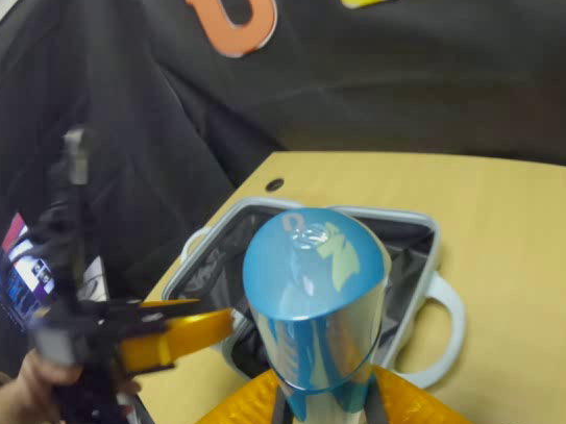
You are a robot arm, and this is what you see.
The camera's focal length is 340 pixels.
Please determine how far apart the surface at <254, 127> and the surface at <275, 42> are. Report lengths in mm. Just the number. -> 252
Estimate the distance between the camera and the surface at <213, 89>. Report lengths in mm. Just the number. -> 744
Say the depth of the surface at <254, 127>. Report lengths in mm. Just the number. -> 821
